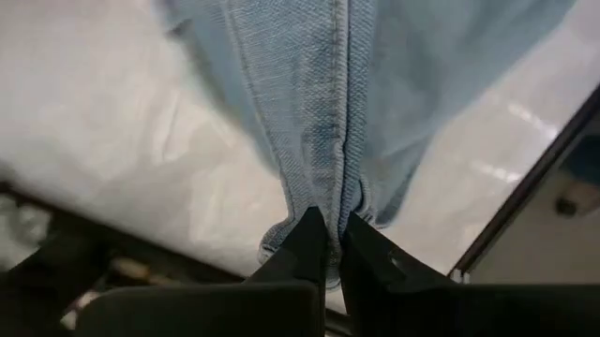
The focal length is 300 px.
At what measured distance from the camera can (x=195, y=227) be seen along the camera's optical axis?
0.311 metres

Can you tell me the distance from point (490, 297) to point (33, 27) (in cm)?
34.1

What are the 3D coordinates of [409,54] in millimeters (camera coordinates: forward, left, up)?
(239, -84, 92)

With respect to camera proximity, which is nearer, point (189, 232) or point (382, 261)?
point (382, 261)

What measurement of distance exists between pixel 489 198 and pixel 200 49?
12.16 inches

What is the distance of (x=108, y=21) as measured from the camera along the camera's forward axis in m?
0.242

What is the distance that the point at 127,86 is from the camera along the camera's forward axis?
10.24 inches

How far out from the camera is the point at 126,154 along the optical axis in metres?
0.282

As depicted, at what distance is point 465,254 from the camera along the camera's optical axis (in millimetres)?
320

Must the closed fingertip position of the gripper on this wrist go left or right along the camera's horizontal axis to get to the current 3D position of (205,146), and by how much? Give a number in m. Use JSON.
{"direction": "left", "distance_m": 0.100}

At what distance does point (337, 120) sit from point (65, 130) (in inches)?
11.17

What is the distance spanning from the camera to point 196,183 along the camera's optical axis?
295 mm

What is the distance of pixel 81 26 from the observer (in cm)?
24.2

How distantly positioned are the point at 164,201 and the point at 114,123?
3.37 inches

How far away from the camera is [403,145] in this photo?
10.59 inches

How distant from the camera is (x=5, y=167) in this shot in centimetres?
28.2

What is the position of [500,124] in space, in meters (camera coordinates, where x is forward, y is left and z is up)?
(0.276, -0.181, 0.043)

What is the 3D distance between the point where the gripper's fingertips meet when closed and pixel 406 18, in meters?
0.193

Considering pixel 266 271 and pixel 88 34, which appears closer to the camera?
pixel 266 271

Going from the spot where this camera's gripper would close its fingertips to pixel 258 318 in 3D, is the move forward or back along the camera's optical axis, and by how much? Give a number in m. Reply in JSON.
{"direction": "back", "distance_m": 0.074}

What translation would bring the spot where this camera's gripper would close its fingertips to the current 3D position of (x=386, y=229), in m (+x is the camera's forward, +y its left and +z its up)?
(0.200, -0.076, -0.041)

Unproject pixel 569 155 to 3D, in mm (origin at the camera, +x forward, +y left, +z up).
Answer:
(276, -245, 14)

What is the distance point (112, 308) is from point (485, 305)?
0.043 m

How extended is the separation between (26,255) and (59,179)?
0.234 feet
